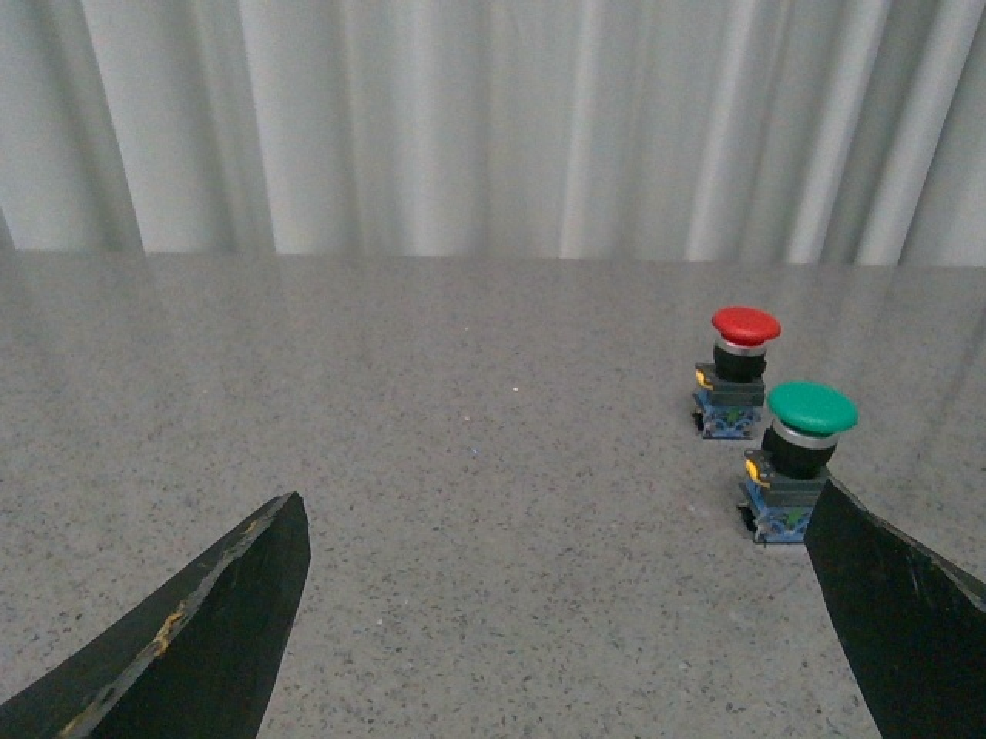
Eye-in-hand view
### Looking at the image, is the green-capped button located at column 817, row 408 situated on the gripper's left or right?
Right

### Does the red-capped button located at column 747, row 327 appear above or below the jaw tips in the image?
Above

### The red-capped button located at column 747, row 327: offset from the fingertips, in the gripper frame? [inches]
Right 5.4 in / down 3.1 in / forward 9.4 in

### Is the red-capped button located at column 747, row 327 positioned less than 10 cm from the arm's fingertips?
No

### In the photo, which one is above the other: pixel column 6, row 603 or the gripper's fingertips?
The gripper's fingertips

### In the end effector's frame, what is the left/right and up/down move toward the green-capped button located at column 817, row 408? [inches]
Right 5.3 in / down 3.1 in

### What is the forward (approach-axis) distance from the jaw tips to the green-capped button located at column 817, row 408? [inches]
5.9 in

